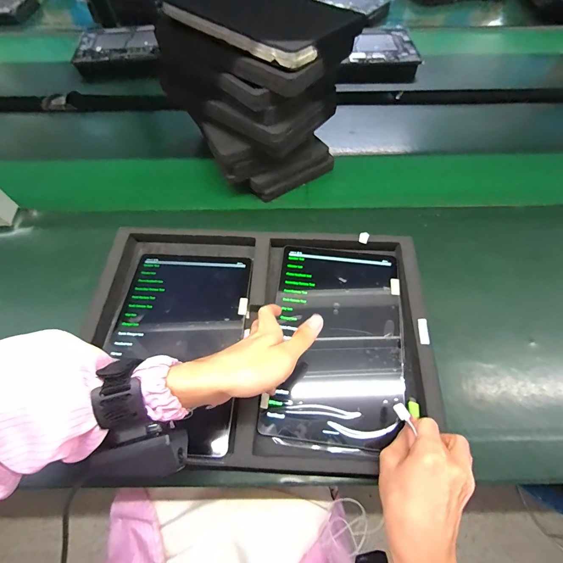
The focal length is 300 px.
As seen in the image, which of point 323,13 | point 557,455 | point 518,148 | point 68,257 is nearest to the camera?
point 557,455

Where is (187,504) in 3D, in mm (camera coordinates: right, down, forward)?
(-149, 355, 485)

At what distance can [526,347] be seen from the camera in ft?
1.327

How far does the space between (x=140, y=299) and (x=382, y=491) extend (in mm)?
357

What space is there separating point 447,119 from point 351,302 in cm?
53.1

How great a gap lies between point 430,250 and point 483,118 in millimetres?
407

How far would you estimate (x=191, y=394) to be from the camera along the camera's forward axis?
0.241 m

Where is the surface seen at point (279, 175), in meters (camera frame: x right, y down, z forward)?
(-0.004, -0.178, 0.510)

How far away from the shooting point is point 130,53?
738 millimetres

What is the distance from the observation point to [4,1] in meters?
0.912

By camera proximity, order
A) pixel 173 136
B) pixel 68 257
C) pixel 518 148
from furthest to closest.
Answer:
pixel 173 136 → pixel 518 148 → pixel 68 257

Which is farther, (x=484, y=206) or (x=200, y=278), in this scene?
(x=484, y=206)

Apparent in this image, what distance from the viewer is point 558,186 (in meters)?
0.526

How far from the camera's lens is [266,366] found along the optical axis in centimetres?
25.5

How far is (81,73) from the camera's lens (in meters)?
0.757

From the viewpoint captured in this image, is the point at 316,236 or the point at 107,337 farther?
the point at 316,236

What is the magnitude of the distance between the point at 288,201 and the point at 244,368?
36.6 cm

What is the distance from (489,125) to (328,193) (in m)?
0.399

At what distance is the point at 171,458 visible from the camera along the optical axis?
0.242m

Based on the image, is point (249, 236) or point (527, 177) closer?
point (249, 236)

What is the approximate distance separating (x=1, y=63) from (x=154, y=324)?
1033mm

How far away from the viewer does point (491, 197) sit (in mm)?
520

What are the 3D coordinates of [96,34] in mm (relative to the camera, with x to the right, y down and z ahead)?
(-476, -637, 786)
